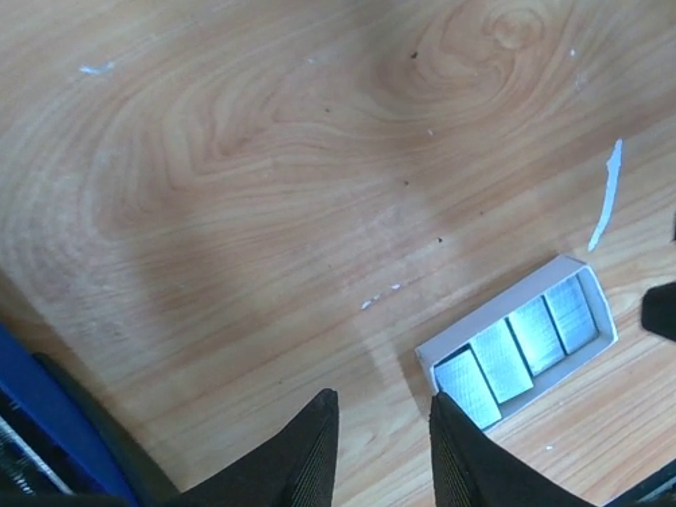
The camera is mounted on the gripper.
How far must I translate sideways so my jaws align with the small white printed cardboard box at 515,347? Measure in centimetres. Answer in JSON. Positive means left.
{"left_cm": -3.9}
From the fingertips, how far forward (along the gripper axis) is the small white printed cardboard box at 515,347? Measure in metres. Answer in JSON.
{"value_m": 0.026}
